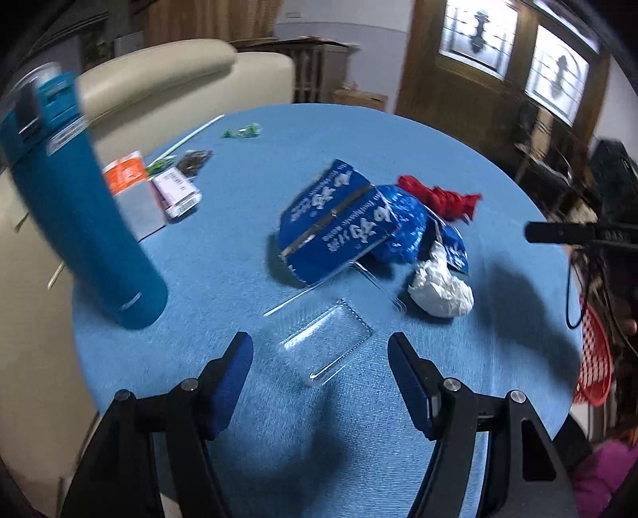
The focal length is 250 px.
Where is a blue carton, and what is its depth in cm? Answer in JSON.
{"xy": [339, 218], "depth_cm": 17.1}
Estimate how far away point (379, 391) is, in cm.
16.1
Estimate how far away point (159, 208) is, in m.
0.234
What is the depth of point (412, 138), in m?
0.477
